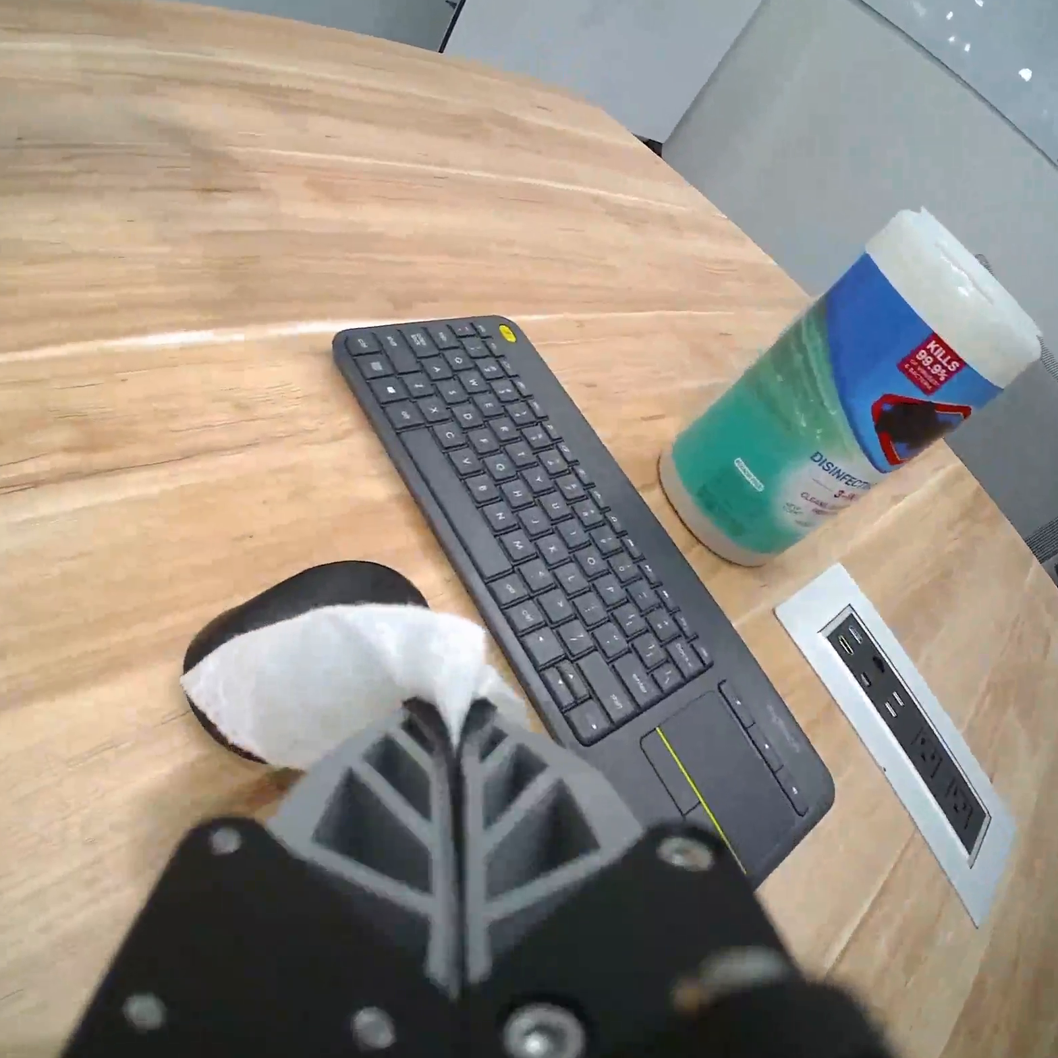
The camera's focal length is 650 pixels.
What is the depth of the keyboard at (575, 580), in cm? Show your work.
Real size: about 34.5 cm
Edge pixels: (405, 324), (769, 872)
Size in pixels = sqrt((769 - 405)^2 + (872 - 324)^2) = 658 px
Distance = focal length * real size / size in pixels = 650 * 34.5 / 658 = 34.1 cm
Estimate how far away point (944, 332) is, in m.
0.283
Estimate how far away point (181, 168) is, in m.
0.413
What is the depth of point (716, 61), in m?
2.299
